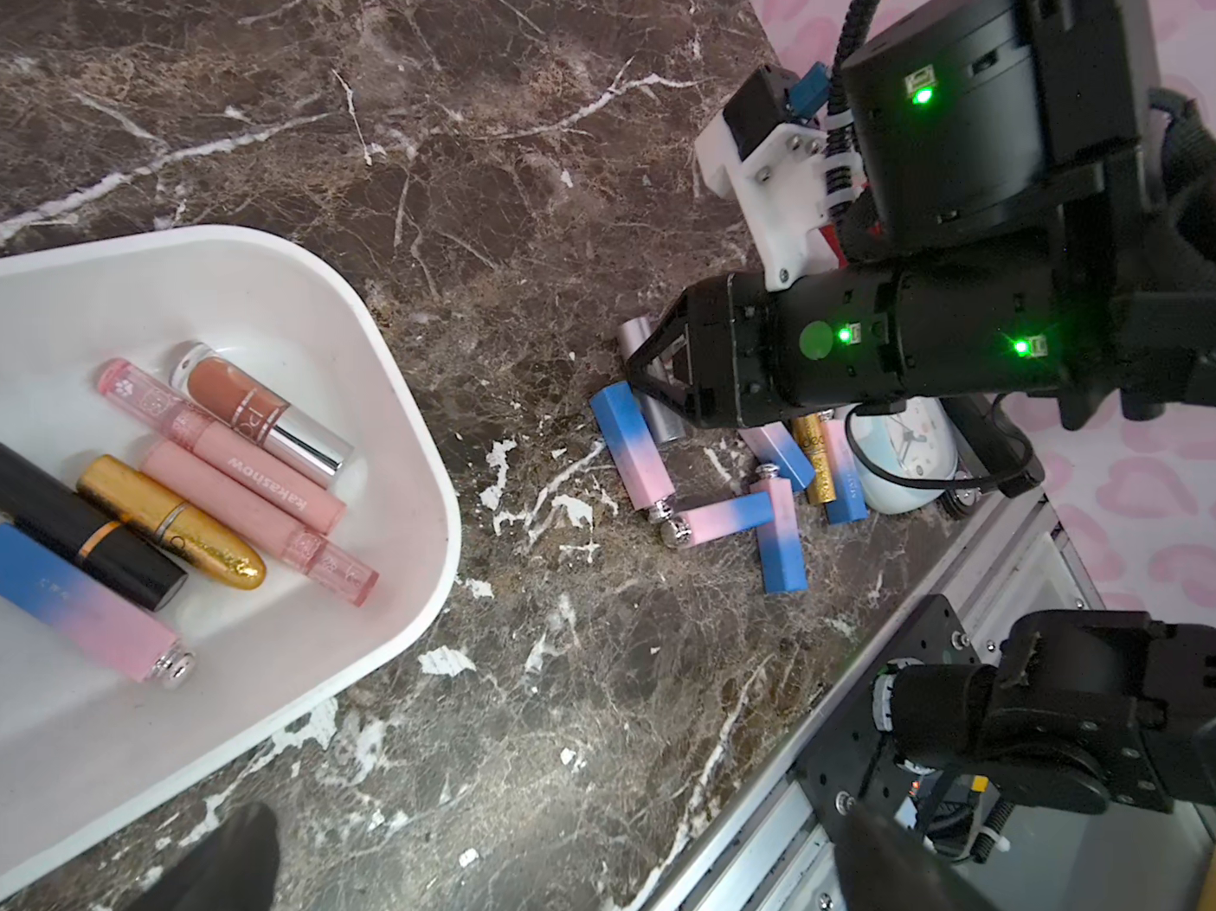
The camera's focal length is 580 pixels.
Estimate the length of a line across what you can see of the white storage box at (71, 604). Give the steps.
Real size ≈ 16.9 cm
Edge pixels: (5, 258), (115, 830)
Size in the image = sqrt((115 - 5)^2 + (830 - 258)^2) = 582 px
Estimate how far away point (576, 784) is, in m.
0.300
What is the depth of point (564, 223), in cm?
37.5
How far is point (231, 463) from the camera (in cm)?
24.5
